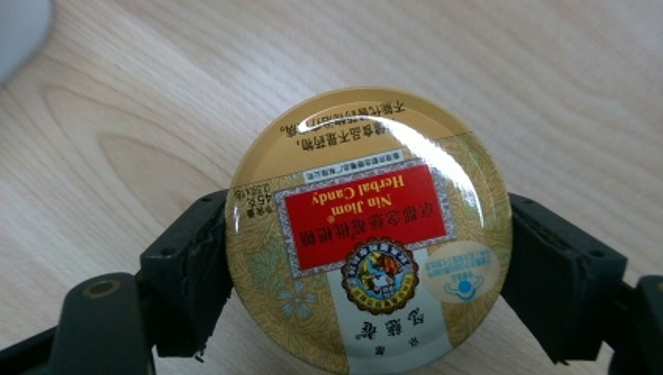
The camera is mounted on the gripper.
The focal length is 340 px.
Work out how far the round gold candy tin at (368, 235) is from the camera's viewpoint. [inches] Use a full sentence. The estimated depth of the round gold candy tin at (368, 235) from the camera is 3.0 inches.
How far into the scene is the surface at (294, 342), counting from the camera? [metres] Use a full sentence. The surface at (294, 342) sits 0.074 metres from the camera.
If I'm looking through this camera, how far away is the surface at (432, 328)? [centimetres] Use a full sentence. The range from the camera to the surface at (432, 328) is 7.4 centimetres.
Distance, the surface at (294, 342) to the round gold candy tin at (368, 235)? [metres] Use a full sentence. Between the surface at (294, 342) and the round gold candy tin at (368, 235), the distance is 0.028 metres.
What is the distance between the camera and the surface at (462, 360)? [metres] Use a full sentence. The estimated depth of the surface at (462, 360) from the camera is 0.121 metres.
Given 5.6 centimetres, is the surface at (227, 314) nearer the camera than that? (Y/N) N.
